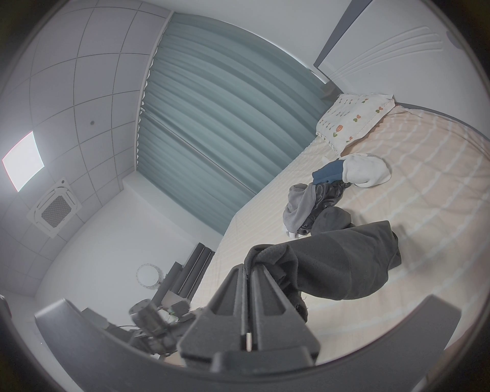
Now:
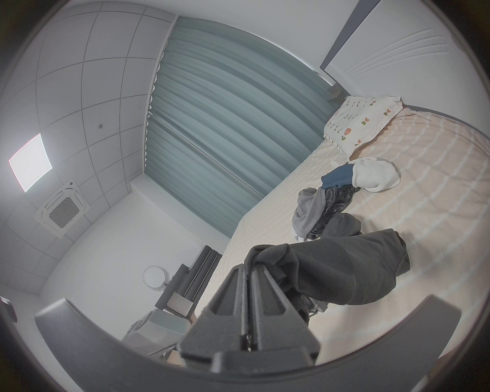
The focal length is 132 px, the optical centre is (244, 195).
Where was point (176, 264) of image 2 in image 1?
[170, 262]
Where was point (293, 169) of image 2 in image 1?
[285, 165]
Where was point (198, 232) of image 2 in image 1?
[191, 229]
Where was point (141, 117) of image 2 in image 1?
[133, 114]
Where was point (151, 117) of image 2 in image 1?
[144, 114]
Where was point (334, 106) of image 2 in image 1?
[327, 104]
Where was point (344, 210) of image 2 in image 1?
[334, 205]
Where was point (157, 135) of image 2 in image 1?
[149, 132]
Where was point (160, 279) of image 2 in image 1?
[154, 277]
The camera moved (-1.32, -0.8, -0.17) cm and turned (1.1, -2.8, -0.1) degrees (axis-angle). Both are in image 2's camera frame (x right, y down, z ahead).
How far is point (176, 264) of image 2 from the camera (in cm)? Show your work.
Match in image 1: (170, 262)
Lens distortion: too large to triangulate
Depth ≈ 255.5 cm
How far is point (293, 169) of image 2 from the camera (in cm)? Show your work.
Match in image 1: (285, 165)
Lens distortion: small
Without the rotation = (285, 165) rotated by (-1.1, 2.8, 0.1) degrees = (292, 167)
Parallax in y = 167 − 169 = -2 px, too small to triangulate
Depth ≈ 168.7 cm
